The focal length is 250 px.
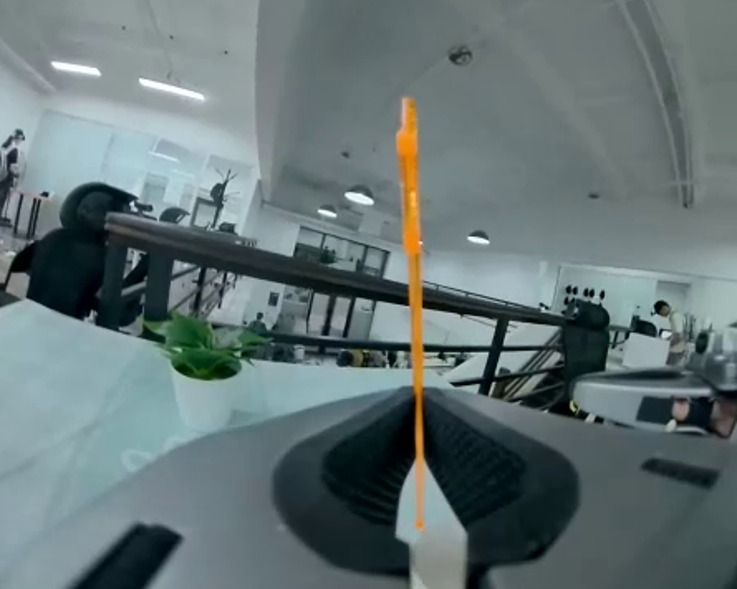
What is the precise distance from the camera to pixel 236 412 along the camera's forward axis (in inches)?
15.93

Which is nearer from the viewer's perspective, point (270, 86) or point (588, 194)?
point (270, 86)

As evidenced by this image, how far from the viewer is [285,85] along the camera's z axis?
154.9 cm

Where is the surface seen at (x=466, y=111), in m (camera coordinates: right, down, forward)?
(1.194, -2.391, 2.565)

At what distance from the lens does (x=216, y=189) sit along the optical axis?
2665 millimetres

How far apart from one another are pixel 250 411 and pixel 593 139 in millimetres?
4067

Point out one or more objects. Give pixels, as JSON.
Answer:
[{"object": "thin stick", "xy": [413, 249]}]

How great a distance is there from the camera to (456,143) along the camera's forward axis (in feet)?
10.91

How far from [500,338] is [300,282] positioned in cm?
99.4

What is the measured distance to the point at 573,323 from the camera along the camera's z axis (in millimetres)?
1250

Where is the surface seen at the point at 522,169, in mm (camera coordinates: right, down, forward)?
(2516, -2082, 3318)

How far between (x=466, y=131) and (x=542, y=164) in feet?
4.51

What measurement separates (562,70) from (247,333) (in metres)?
3.19

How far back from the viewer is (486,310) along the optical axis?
1.05 metres

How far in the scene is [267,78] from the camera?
54.02 inches

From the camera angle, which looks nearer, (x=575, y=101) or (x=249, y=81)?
(x=575, y=101)

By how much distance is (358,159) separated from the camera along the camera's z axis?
4741 mm
